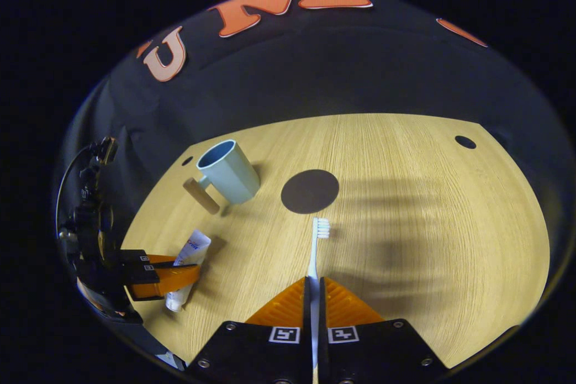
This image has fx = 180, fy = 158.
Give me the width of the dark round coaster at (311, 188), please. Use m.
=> About 0.089 meters.
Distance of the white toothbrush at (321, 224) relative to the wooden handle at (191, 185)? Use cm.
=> About 18.6 centimeters.
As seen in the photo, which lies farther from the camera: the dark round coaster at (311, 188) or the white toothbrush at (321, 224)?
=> The dark round coaster.
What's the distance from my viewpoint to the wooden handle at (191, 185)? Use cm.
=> About 20.3 centimeters.
